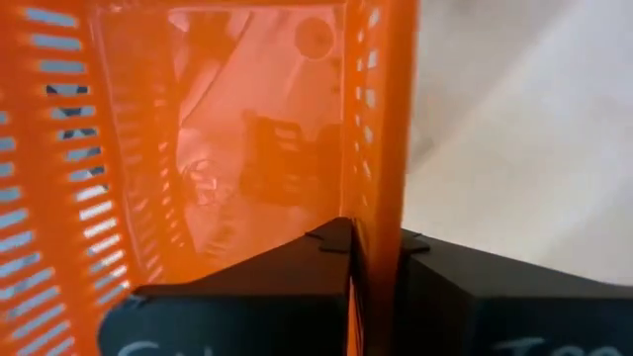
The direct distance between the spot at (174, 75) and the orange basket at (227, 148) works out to 5 cm.
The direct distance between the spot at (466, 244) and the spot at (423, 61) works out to 13 cm.
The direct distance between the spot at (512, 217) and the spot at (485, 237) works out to 2 cm.
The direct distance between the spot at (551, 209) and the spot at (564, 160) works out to 3 cm.
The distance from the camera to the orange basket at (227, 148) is 20 cm.
